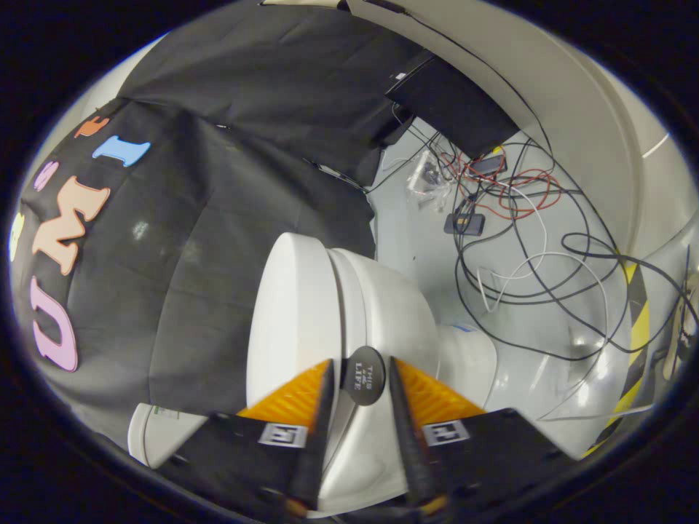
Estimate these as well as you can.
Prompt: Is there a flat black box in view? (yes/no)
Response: Yes

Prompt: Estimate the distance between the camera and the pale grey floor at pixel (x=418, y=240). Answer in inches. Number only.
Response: 29.5

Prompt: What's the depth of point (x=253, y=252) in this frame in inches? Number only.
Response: 29.4

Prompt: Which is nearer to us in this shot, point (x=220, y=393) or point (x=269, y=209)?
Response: point (x=220, y=393)

